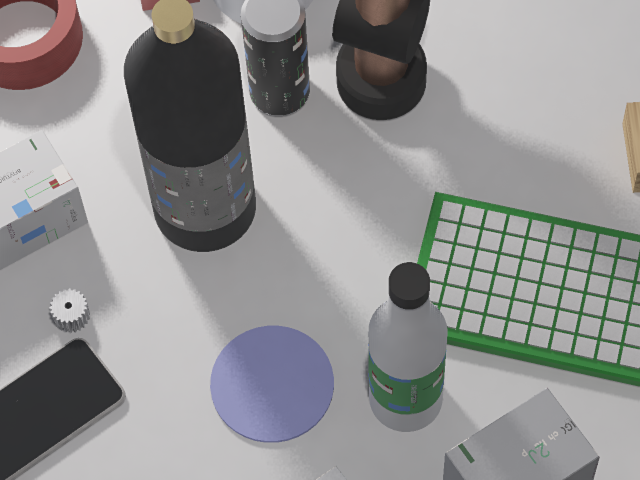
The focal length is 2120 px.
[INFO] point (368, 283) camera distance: 1.77 metres.
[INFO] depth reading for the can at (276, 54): 1.74 metres.
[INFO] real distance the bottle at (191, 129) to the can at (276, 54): 0.18 metres.
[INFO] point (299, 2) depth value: 1.74 metres.
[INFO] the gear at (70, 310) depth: 1.74 metres.
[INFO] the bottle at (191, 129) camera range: 1.59 metres.
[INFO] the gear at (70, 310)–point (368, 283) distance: 0.25 metres.
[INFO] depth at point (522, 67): 1.86 metres.
